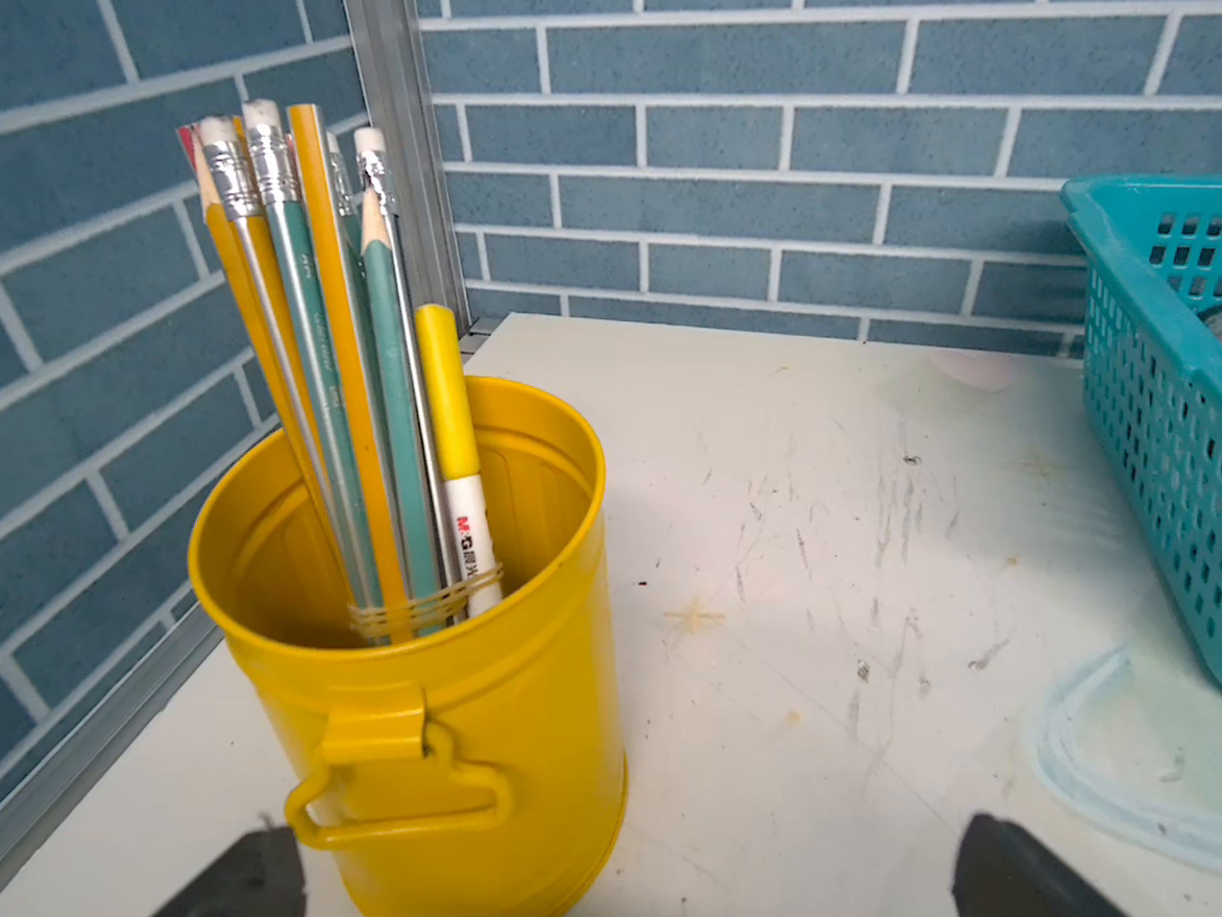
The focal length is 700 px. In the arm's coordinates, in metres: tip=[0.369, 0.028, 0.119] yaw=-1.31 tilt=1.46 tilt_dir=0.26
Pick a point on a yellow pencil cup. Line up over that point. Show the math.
Yellow pencil cup: at (451, 740)
Going straight down, the gripper lands: below the image
Offset right in the image ≈ -0.034 m
Offset up in the image ≈ 0.031 m
Image right, in the arm's axes = (cos(yaw), sin(yaw)) = (cos(-1.31), sin(-1.31)) = (0.258, -0.966)
Image up, in the arm's axes = (-sin(yaw), cos(yaw)) = (0.966, 0.258)
Move = offset right × image right + offset up × image up = -0.034 × (0.258, -0.966) + 0.031 × (0.966, 0.258) = (0.021, 0.041) m
New position = tip + move = (0.369, 0.028) + (0.021, 0.041) = (0.390, 0.069) m
Distance to move = √(0.021² + 0.041²) = 0.046 m
Lined up before the move (within 0.02 m)? 0.046 ≥ 0.02, so no
